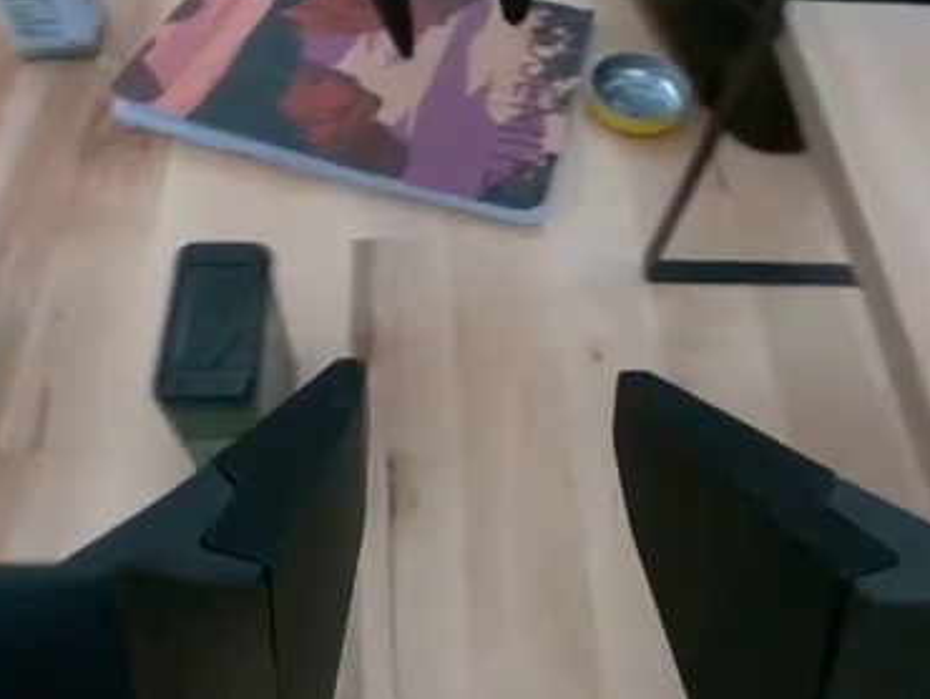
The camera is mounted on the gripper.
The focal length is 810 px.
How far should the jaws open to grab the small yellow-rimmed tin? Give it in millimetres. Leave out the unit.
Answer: 54
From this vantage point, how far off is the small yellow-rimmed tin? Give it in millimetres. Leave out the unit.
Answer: 421
